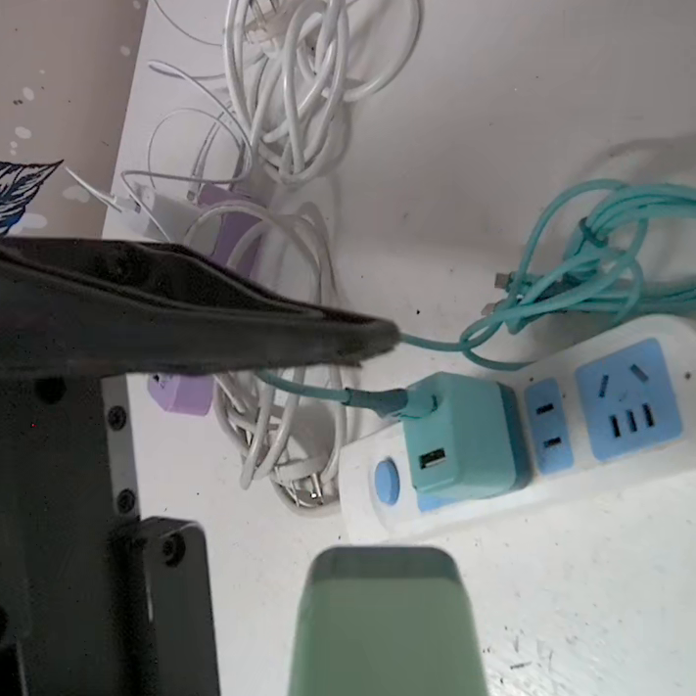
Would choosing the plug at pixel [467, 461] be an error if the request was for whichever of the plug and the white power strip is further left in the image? No
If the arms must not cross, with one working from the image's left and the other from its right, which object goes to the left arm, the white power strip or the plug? The plug
